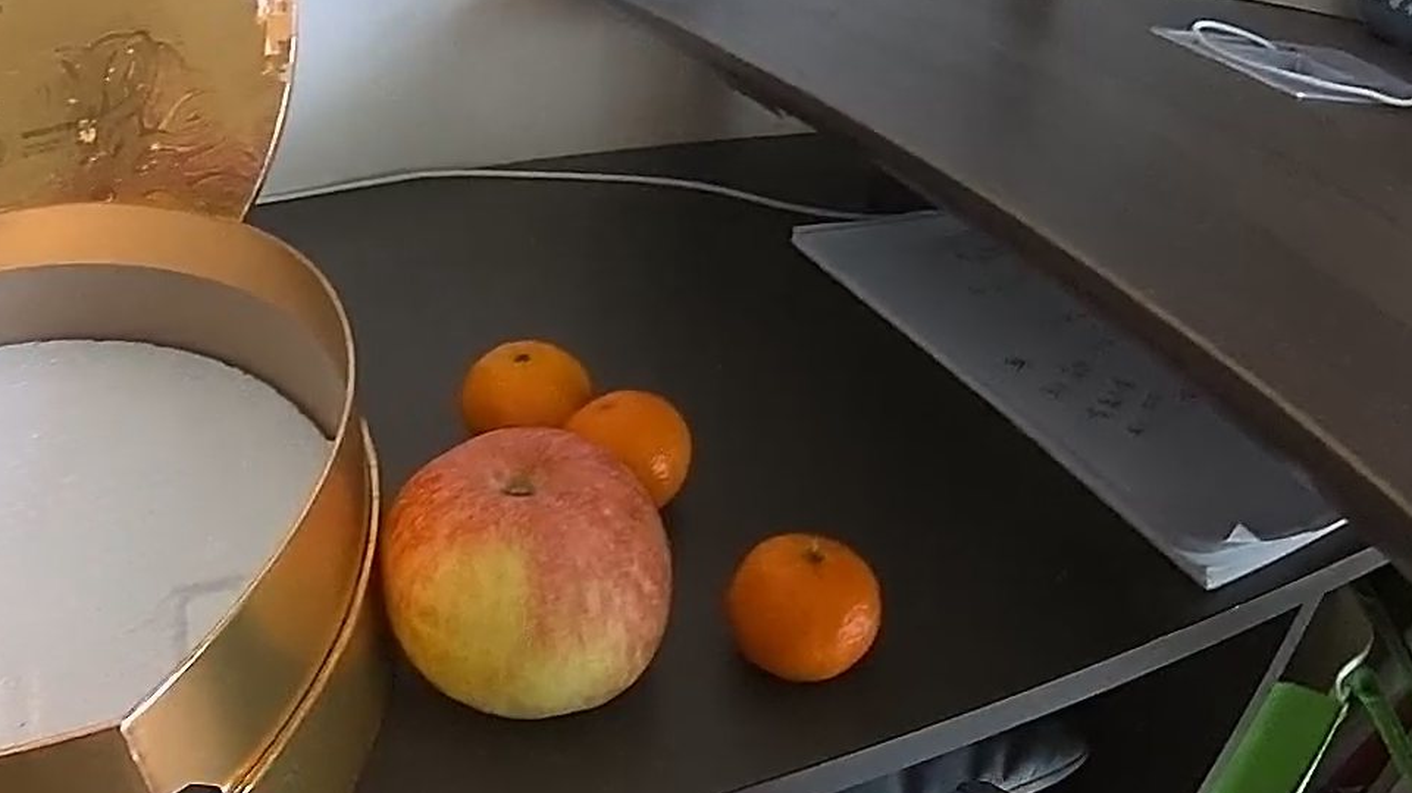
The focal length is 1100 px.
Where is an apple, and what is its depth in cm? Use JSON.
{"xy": [526, 554], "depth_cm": 26.9}
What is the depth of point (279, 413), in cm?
39.1
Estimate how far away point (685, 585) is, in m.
0.349
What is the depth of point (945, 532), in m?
0.370
